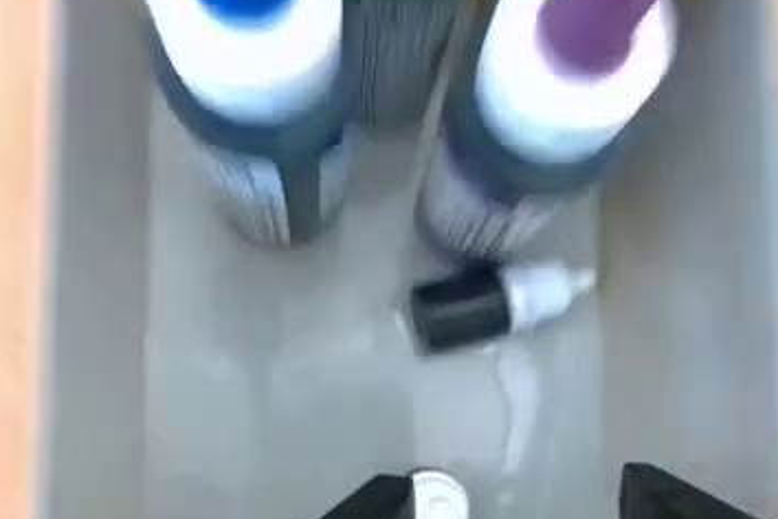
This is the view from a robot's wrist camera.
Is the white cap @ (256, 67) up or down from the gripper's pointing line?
up
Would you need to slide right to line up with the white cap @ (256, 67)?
No.
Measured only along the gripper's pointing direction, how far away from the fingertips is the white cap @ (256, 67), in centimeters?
1.4
